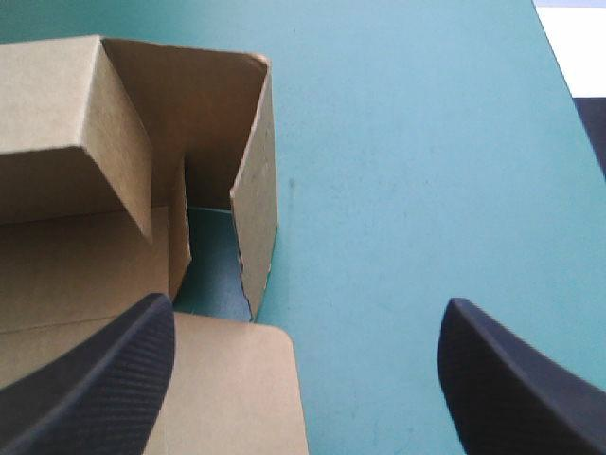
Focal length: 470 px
In the photo, the box at pixel <115, 215> is found to the left of the gripper.
The camera's distance to the box at pixel <115, 215> comes out to 423 millimeters.
